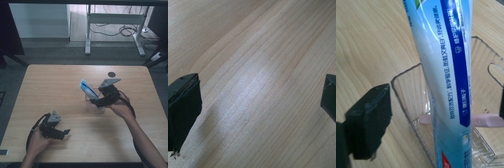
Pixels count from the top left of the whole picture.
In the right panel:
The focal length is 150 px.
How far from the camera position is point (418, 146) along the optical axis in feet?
0.649

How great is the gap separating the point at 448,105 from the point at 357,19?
1.052ft

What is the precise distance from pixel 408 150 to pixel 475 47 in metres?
0.148

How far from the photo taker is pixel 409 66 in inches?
10.54

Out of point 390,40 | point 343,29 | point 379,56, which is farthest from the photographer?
point 343,29

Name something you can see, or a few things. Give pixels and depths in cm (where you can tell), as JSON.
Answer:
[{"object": "clear plastic bin", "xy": [487, 70]}, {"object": "toothpaste tube", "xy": [449, 70], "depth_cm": 10.7}, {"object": "pink toothbrush", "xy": [485, 121], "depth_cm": 13.2}]

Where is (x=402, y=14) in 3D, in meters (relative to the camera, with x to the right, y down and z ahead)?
(-0.038, -0.157, 0.349)

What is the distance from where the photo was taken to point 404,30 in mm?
320

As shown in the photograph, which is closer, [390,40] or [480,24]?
[390,40]

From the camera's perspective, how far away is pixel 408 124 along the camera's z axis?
21.3 centimetres

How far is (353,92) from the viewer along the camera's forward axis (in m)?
0.245

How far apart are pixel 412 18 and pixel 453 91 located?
5.9 cm

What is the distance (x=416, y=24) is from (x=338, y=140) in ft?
0.267

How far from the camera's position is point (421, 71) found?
0.458 ft

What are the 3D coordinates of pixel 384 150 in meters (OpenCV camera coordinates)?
(-0.045, 0.084, 0.197)

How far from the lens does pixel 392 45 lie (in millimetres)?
297

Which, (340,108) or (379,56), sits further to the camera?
(379,56)

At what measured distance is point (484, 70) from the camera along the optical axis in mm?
147
